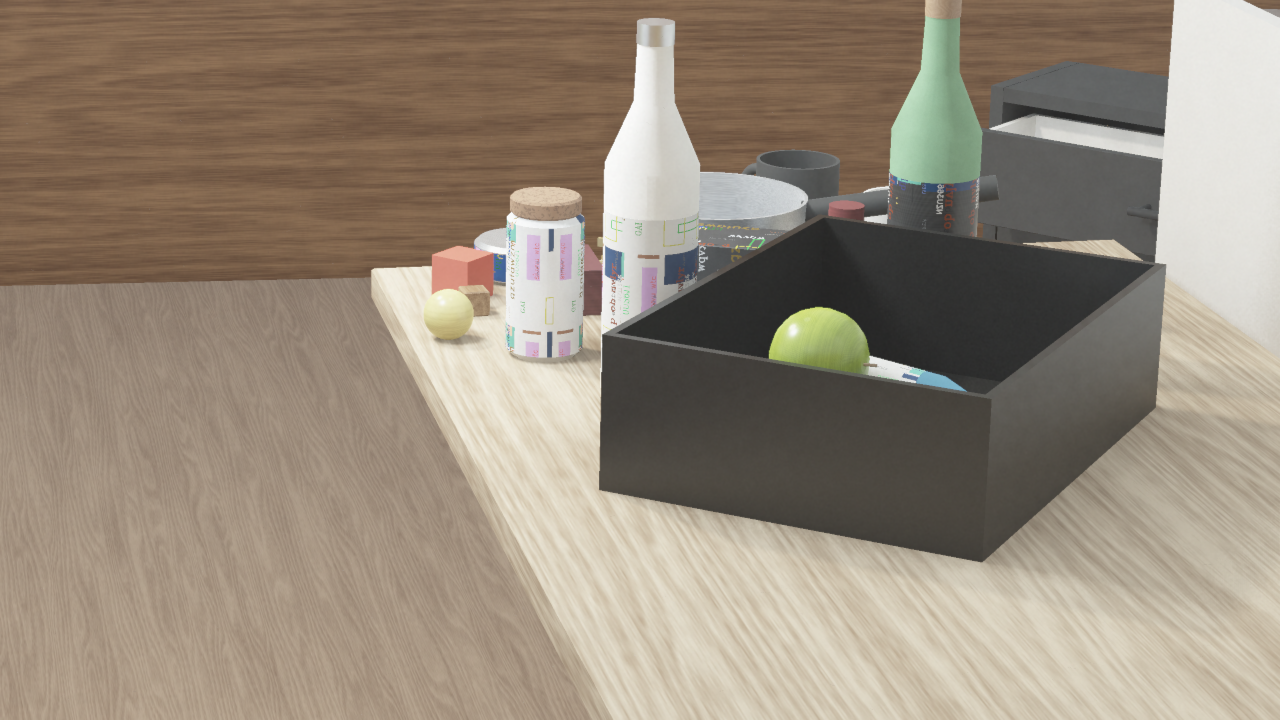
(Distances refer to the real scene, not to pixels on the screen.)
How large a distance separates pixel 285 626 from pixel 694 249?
5.470 ft

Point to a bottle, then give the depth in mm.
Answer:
[649,190], 2482 mm

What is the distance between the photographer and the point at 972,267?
2581mm

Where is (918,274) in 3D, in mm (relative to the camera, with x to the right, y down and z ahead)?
(229, -70, 2604)

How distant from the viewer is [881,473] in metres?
2.22

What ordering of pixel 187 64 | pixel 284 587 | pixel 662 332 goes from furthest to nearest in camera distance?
pixel 187 64, pixel 284 587, pixel 662 332

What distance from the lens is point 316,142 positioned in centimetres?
552.6

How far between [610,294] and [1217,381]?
1.692 feet

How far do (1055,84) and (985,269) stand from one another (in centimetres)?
145.2

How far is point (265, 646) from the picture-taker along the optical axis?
13.082ft

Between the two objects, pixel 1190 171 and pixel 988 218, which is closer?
pixel 1190 171

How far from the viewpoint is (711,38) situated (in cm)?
558.6

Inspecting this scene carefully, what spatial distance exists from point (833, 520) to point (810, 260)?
41.7 cm

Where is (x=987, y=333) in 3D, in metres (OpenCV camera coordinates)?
(0.285, -0.022, 2.590)

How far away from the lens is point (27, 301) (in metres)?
5.42

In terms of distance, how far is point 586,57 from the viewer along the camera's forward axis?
555.9 cm

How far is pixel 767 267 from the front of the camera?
8.321 feet

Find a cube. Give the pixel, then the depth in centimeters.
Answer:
[477, 299], 274.5 centimeters

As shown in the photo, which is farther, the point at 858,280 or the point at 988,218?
the point at 988,218
